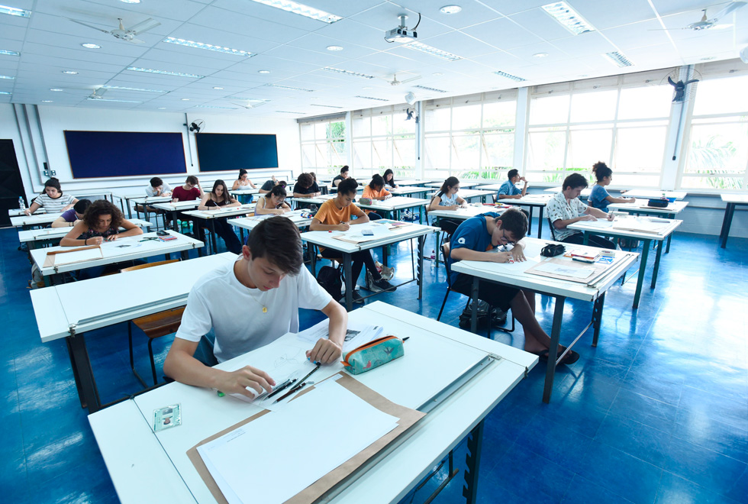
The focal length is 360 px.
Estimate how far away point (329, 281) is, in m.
3.541
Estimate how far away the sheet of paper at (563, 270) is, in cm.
217.8
